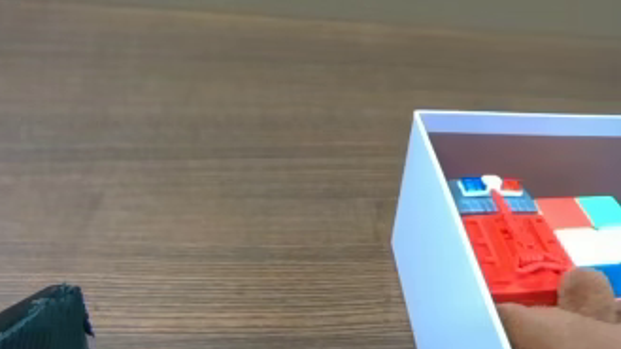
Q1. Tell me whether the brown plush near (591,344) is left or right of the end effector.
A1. It's right for the brown plush near (591,344).

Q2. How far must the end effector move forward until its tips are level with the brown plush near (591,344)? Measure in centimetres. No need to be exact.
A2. Looks like 8cm.

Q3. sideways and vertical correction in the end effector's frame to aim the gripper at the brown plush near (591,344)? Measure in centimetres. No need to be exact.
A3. It's 7cm right and 10cm down.

